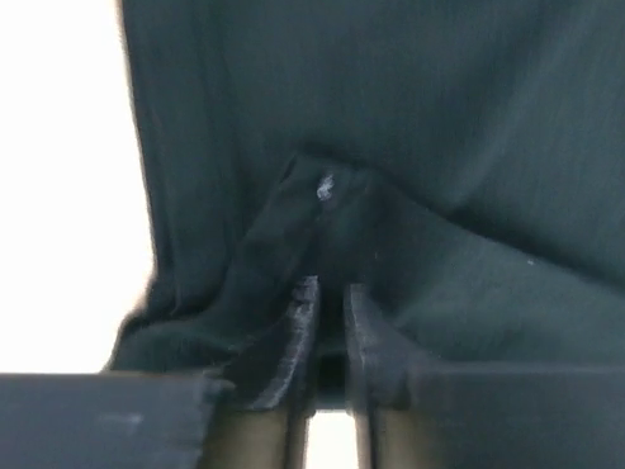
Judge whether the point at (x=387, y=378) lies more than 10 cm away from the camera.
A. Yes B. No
B

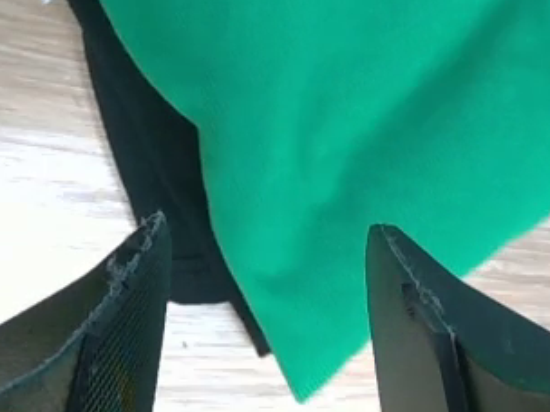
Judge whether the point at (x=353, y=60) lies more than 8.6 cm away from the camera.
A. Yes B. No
A

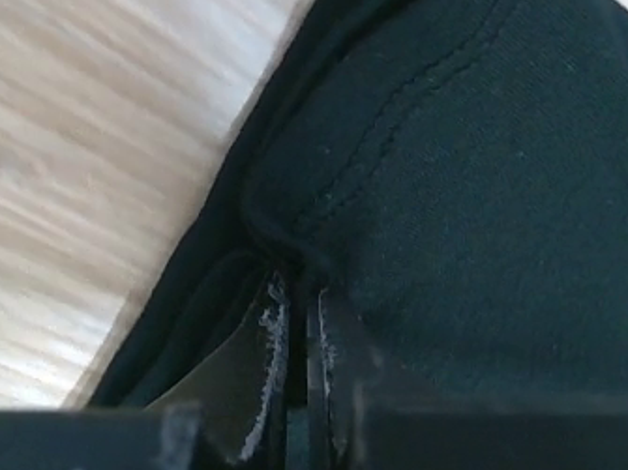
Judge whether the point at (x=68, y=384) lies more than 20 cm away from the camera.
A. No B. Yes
A

